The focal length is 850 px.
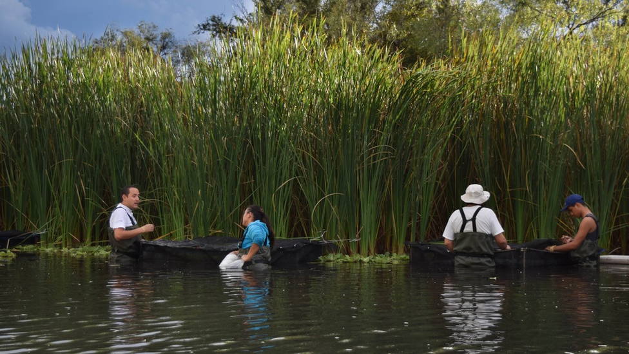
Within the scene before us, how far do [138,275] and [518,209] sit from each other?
5.66 m

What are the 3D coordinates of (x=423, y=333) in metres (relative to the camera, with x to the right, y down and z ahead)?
(0.75, 1.08, 5.85)

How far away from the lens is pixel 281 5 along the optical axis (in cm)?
4297

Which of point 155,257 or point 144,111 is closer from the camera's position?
point 155,257

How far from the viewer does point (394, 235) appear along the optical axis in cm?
1289

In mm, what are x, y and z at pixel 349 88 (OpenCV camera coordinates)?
(527, -1326, 12773)

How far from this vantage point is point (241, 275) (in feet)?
34.6

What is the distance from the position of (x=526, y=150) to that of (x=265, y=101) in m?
3.98

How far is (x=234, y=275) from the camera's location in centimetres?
1057

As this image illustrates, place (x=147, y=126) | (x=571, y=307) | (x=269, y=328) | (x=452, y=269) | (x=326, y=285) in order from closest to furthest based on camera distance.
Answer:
1. (x=269, y=328)
2. (x=571, y=307)
3. (x=326, y=285)
4. (x=452, y=269)
5. (x=147, y=126)

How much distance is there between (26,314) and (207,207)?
6.26m

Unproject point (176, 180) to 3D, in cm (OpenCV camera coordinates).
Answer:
(-215, 5, 1321)

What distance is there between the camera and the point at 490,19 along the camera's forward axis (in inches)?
1607

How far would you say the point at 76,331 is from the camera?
5.88 meters

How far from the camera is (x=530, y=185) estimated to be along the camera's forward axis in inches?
494

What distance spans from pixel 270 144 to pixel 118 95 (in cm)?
375

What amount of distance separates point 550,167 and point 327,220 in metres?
3.38

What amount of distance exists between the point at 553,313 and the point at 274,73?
7238 millimetres

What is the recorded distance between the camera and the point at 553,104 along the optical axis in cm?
1270

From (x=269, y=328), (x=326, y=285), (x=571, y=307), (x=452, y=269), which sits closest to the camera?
(x=269, y=328)

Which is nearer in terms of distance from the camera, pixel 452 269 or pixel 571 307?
pixel 571 307

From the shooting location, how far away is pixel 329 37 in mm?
38031

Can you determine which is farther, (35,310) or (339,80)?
(339,80)
